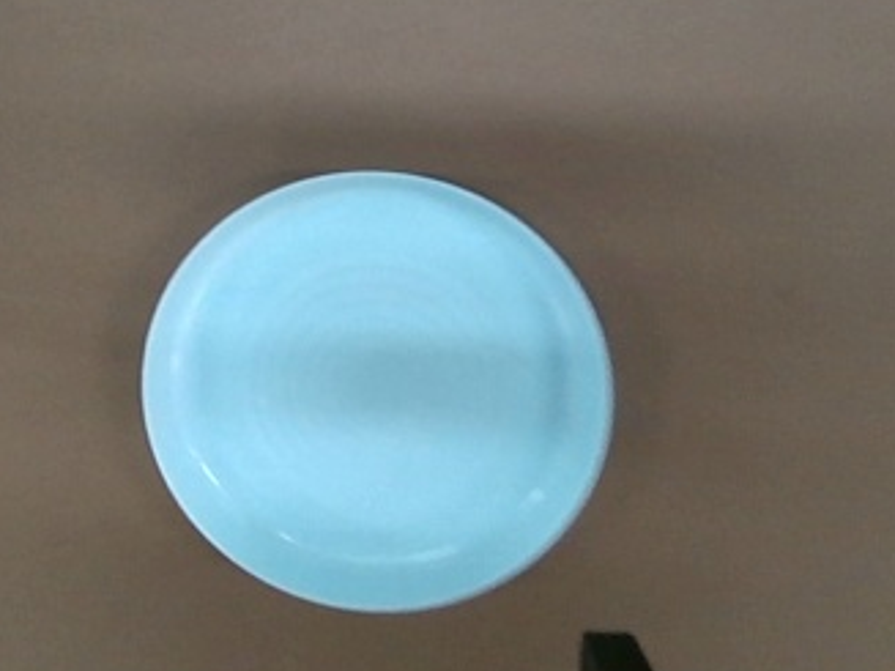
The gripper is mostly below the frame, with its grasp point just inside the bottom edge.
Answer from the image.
Does the plate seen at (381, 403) lie closer than 40 cm to the tips of the claw?

yes

